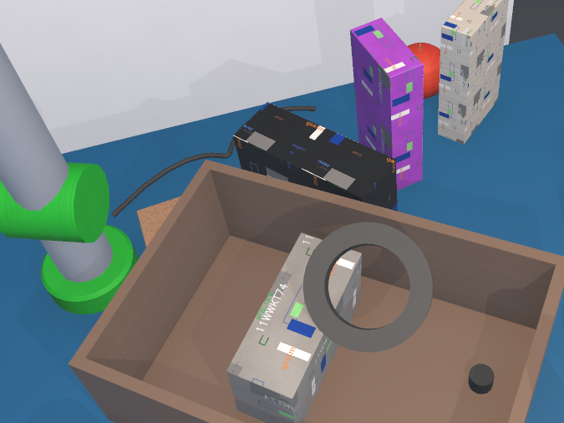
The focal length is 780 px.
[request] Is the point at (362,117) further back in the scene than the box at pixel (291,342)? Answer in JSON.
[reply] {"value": true}
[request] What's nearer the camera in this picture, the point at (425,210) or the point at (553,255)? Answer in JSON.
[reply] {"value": "point at (553,255)"}
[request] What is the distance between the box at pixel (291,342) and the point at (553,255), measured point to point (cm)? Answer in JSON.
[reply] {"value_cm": 24.9}
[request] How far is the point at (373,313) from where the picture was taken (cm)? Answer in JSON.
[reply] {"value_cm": 82.1}
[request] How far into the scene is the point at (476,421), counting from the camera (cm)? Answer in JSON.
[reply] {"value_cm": 73.4}
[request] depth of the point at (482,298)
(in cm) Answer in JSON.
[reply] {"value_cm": 78.4}
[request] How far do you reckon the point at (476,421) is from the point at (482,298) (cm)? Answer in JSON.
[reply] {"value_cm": 12.3}
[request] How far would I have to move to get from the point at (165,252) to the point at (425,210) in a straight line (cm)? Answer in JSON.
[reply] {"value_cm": 31.2}
